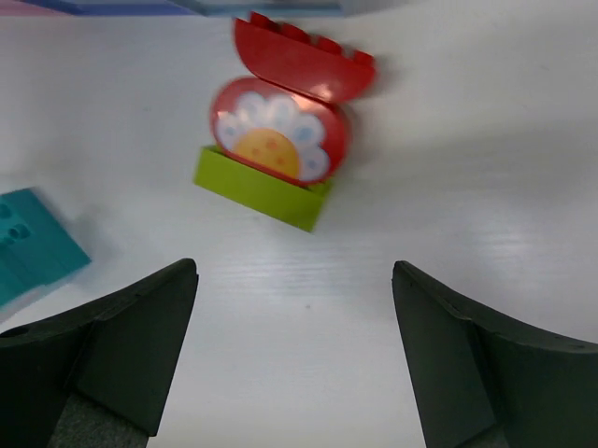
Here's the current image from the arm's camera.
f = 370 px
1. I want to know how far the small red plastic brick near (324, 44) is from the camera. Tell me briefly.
Estimated at 0.147 m.
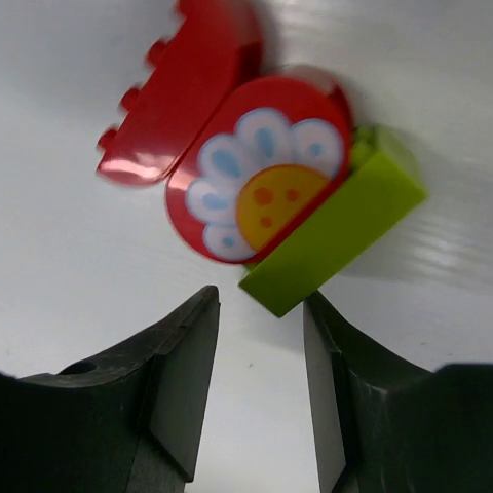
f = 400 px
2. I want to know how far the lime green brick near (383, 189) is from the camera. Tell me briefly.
Estimated at 0.110 m.
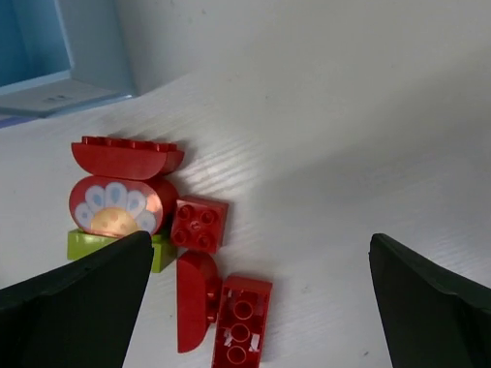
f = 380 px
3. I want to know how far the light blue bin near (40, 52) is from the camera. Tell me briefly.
Estimated at 0.261 m.
